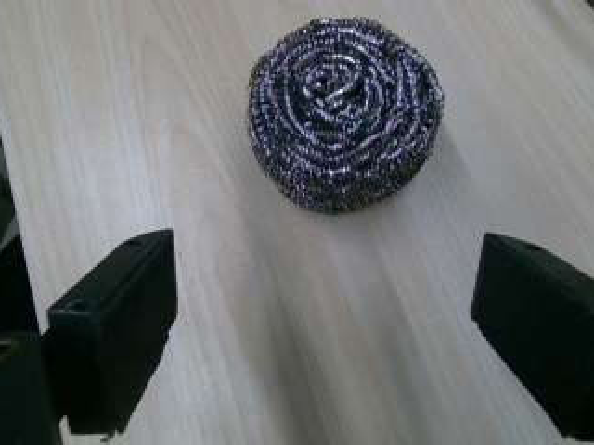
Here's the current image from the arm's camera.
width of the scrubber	6 cm
